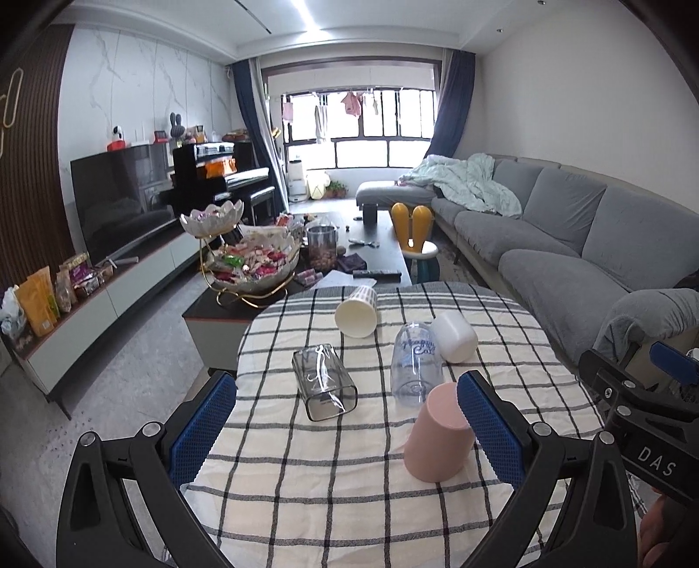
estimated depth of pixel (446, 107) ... 2.6 m
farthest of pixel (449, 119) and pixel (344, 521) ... pixel (449, 119)
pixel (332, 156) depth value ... 4.3 m
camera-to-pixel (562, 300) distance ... 0.7 m
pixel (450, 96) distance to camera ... 2.5 m
